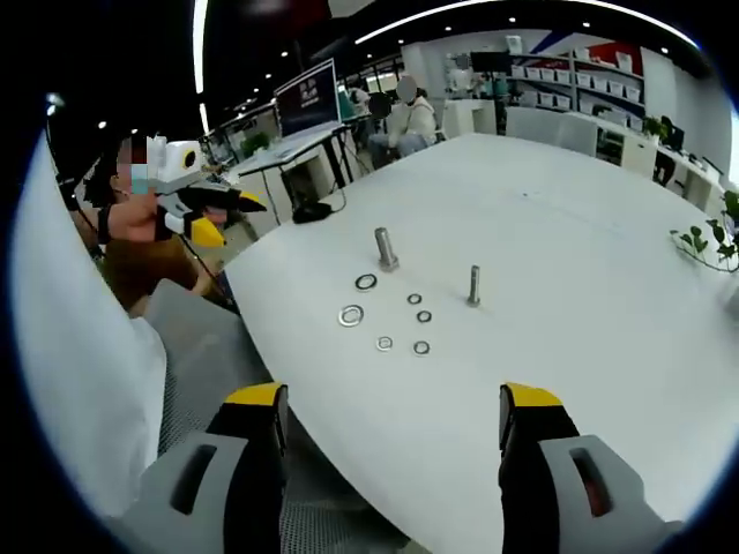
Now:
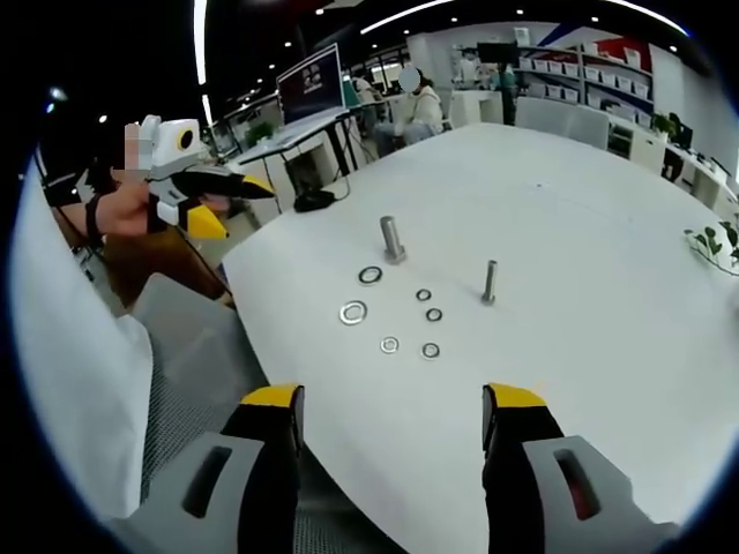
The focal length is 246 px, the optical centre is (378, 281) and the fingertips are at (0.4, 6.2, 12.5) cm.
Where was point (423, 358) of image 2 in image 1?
[414, 355]
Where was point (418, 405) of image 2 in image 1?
[411, 399]
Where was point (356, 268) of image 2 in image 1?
[352, 276]
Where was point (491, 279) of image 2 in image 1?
[475, 283]
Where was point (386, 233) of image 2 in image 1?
[380, 243]
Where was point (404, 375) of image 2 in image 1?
[397, 372]
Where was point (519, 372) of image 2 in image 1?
[515, 370]
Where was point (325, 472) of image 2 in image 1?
[336, 471]
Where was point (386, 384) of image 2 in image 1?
[381, 380]
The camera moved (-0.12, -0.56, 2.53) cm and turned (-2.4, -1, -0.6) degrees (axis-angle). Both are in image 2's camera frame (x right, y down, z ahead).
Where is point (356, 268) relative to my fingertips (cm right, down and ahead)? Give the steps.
Same point in image 1: (352, 276)
Lens distortion: small
With the camera's turn undone = (352, 276) rotated by (2.4, 1, 0.6) degrees = (356, 265)
Parallax in y = 265 - 268 = -3 px, too small to triangulate
Depth by eye ~ 35.9 cm
Right of the camera = (x - centre x) * depth / focal length = (356 - 378) * 35.9 / 246 = -3.2 cm
Down from the camera = (y - centre y) * depth / focal length = (268 - 281) * 35.9 / 246 = -1.9 cm
From the fingertips = (right, down, depth) - fingertips = (-3.2, -1.9, 35.9) - (0.4, 6.2, 12.5) = (-3.6, -8.1, 23.4) cm
Between the fingers? no
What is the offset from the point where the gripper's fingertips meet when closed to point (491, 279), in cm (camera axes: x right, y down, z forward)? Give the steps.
Same point in image 1: (475, 283)
Lens distortion: too large to triangulate
Depth by eye ~ 23.3 cm
Right of the camera ~ 11.5 cm
Down from the camera ~ -0.1 cm
From the fingertips = (right, down, depth) - fingertips = (11.5, -0.1, 23.3) - (0.4, 6.2, 12.5) = (11.1, -6.3, 10.8) cm
Between the fingers? no
